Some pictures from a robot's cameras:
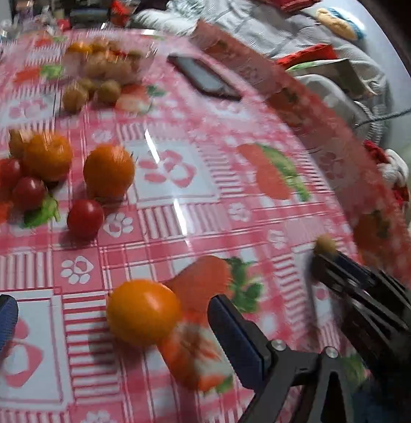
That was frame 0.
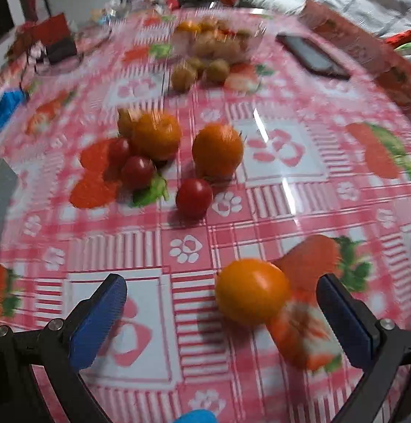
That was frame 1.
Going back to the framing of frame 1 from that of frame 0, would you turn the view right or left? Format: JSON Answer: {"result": "left"}
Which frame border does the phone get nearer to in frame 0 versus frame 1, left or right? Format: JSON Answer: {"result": "left"}
